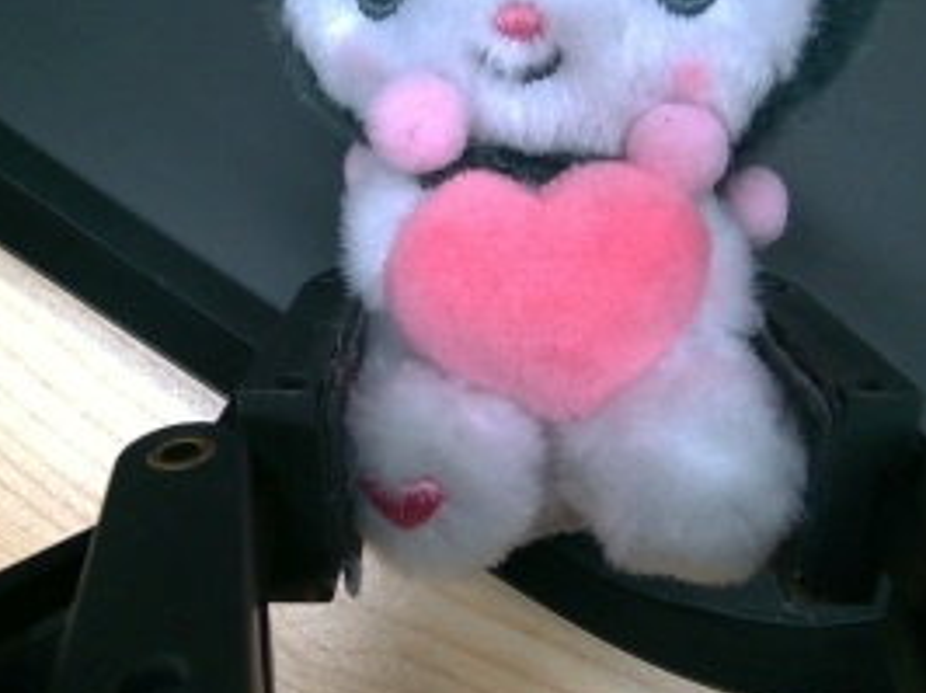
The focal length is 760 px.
the pink felt heart seen at (548, 280) aperture needed: 2.3 centimetres
camera depth of the small plush toy seen at (558, 33): 6.3 centimetres
